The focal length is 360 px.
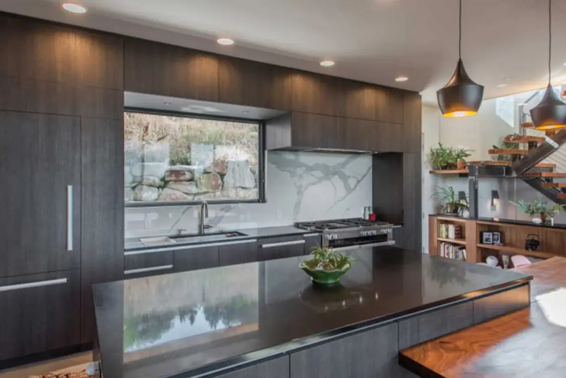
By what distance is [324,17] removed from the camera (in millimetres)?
2738

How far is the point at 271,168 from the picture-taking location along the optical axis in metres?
4.46

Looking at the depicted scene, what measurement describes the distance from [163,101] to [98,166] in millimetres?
872

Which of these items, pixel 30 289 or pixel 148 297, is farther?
pixel 30 289

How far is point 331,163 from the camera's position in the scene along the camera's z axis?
16.4 feet

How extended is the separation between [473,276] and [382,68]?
2635mm

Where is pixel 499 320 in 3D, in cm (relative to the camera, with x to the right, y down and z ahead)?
(113, 68, 187)

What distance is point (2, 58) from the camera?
260 cm

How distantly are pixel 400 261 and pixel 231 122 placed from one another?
8.38 ft

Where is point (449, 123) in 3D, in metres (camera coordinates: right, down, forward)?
(2.91, -1.15, 6.29)

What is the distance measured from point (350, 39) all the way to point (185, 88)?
1527 millimetres

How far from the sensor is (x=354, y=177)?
5219mm

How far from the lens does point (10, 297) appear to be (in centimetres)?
262

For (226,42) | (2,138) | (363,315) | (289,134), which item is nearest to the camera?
(363,315)

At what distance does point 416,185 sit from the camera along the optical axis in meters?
5.00

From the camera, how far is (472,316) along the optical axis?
1.80 meters

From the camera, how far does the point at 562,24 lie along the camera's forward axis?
2820 millimetres

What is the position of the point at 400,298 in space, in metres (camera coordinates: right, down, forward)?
(0.55, 0.51, 1.67)

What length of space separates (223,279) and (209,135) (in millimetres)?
2393

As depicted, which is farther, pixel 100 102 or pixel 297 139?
pixel 297 139

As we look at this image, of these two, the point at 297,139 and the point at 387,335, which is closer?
the point at 387,335

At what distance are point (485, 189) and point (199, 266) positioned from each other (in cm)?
578

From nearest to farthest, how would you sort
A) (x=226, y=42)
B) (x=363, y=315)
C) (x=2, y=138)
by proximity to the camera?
(x=363, y=315)
(x=2, y=138)
(x=226, y=42)
